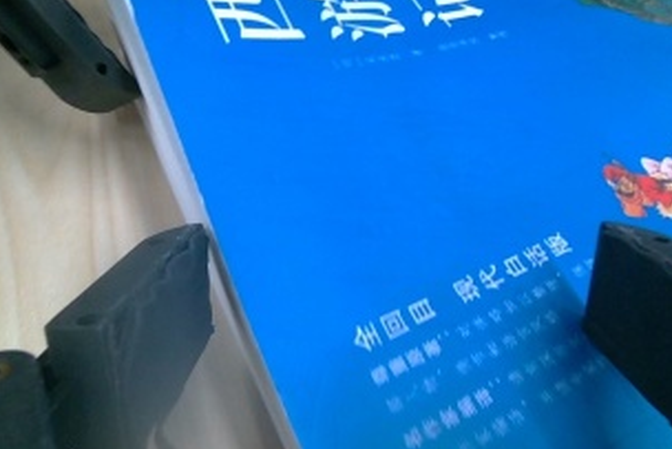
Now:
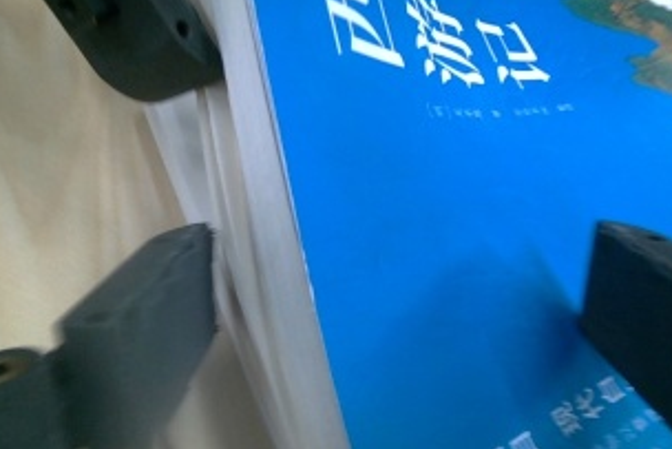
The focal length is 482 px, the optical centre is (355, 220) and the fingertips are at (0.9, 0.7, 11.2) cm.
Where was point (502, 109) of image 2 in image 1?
[426, 48]
